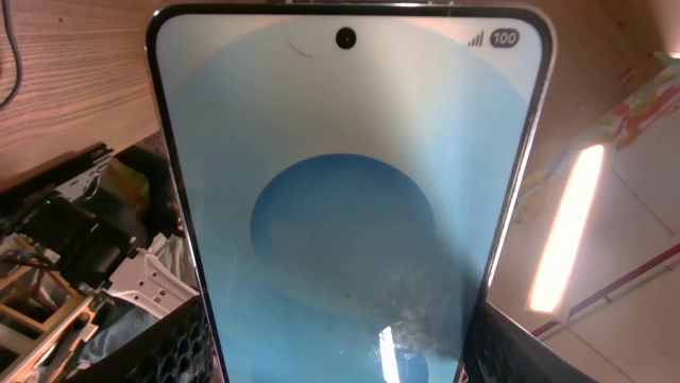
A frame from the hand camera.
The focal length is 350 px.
please estimate depth for the spot at (657, 363)
In inches, please. Answer: 89.8 inches
How far is the spot at (346, 148) from me, looking through this camera? In inches, please. Answer: 2.7 inches
how far is it the spot at (396, 148) to the spot at (321, 188)
In inches, please. Answer: 0.7 inches
Between the spot at (321, 188) and the spot at (83, 263), which is further from where the shot was taken? Answer: the spot at (83, 263)
how far away is the spot at (614, 357) from the camera in this shot
In inches, please. Answer: 95.5 inches
In this picture, how far from the camera is the spot at (396, 148)? In inches, please. Answer: 2.6 inches
